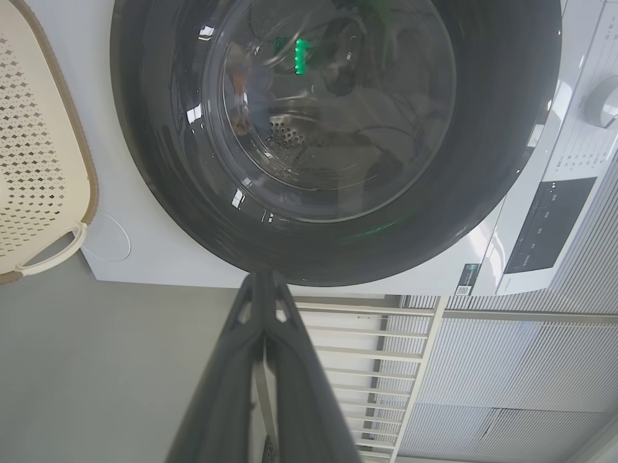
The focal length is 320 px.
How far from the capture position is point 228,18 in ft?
1.103

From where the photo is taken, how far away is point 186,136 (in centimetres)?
36.4

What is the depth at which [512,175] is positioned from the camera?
0.348 meters

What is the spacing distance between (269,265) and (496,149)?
0.298 meters

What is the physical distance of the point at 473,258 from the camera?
467 mm

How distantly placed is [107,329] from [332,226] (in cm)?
52.6

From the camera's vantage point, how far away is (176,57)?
0.321 metres

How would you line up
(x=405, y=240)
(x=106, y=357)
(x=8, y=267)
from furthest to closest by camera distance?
(x=106, y=357), (x=405, y=240), (x=8, y=267)

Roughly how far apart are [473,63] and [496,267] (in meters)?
0.276

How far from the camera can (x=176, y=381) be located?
3.009 ft

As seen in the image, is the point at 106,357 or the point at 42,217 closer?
the point at 42,217

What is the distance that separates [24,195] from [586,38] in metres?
0.678

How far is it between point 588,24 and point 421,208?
0.230m

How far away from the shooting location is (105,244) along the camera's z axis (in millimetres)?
497

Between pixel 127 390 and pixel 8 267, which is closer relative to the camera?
pixel 8 267

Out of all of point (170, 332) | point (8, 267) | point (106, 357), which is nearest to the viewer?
point (8, 267)

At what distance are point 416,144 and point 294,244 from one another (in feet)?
0.652

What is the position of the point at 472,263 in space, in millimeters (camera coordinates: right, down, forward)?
(228, 46, 473)

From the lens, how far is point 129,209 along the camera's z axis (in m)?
0.457

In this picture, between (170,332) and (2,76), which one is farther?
(170,332)

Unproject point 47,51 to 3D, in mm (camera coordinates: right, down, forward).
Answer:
(-303, -211, 321)

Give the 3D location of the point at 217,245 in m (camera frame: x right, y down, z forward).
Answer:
(-0.126, 0.021, 0.425)

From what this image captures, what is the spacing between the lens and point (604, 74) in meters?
0.325
